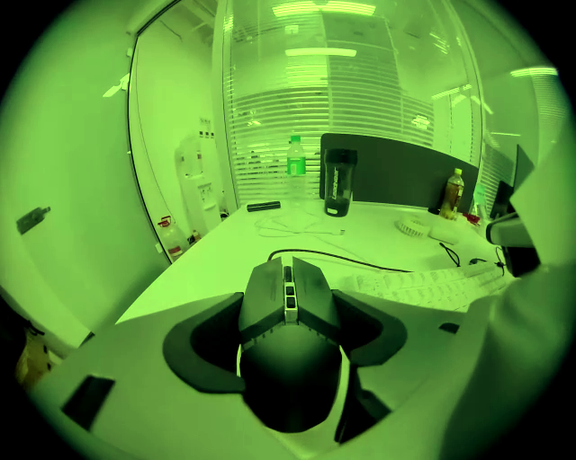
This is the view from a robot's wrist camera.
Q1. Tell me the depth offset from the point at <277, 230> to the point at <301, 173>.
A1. 3.0 inches.

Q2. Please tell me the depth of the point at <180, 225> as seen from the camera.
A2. 55.3 inches.

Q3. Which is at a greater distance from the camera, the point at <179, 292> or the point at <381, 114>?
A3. The point at <381, 114>.

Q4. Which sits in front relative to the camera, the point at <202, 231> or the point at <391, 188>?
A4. The point at <391, 188>.

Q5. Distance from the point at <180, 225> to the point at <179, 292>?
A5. 66.0 inches.

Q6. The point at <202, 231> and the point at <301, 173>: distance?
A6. 66.1 inches.

